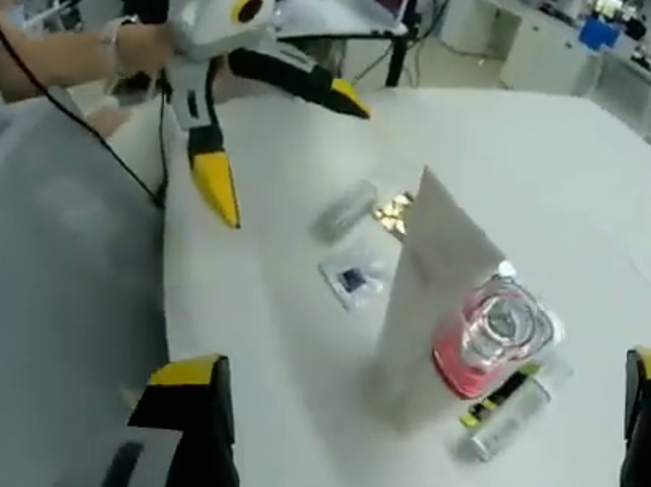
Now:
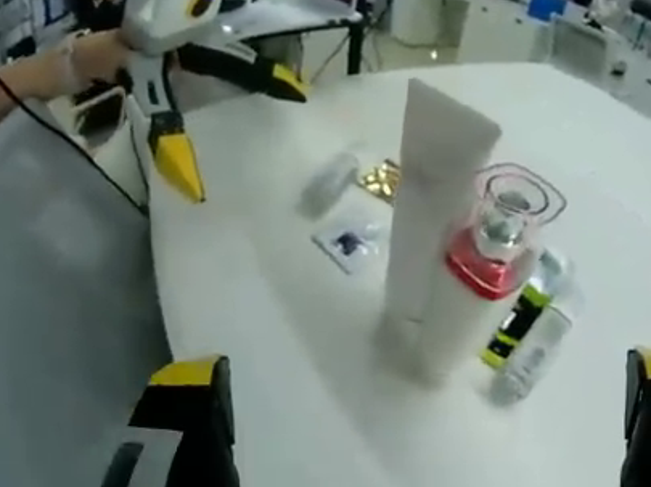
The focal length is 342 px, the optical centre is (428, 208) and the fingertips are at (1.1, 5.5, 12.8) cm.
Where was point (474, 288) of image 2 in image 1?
[451, 388]
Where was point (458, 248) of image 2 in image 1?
[443, 348]
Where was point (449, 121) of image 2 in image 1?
[452, 226]
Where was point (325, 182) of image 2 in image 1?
[341, 210]
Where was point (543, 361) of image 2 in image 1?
[515, 431]
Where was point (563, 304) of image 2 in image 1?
[547, 376]
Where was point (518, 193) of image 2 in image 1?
[507, 313]
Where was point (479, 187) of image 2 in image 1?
[472, 301]
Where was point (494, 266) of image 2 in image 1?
[472, 374]
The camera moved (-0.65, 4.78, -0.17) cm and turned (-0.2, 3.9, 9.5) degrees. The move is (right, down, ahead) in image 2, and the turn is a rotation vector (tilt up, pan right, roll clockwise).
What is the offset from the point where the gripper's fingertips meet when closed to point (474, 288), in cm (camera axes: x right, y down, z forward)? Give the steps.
Same point in image 1: (451, 388)
Lens distortion: too large to triangulate
Depth by eye ~ 15.4 cm
Right of the camera ~ 2.2 cm
Down from the camera ~ 3.7 cm
From the fingertips = (right, down, depth) - fingertips = (2.2, 3.7, 15.4) - (1.1, 5.5, 12.8) = (1.1, -1.8, 2.6) cm
Between the fingers? no
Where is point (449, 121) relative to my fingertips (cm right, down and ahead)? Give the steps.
Same point in image 1: (452, 226)
Lens distortion: small
With the camera's turn undone = (452, 226) rotated by (0.2, -3.9, -9.5) degrees = (431, 222)
Parallax in y = 222 - 121 = 101 px
Pixels from centre = 222 - 208 = 14 px
Depth = (focal length * move down - pixels from centre * move ahead) / parallax = (342 * 4.78 - 14 * (-0.17)) / 101 = (1634.76 - (-2.38)) / 101 = 1637.14 / 101 = 16.2 cm
Right of the camera = (x - centre x) * depth / focal length = (449 - 428) * 16.2 / 342 = 1.0 cm
Down from the camera = (y - centre y) * depth / focal length = (121 - 208) * 16.2 / 342 = -4.1 cm
From the fingertips = (right, down, depth) - fingertips = (1.0, -4.1, 16.2) - (1.1, 5.5, 12.8) = (-0.1, -9.6, 3.4) cm
Between the fingers? no
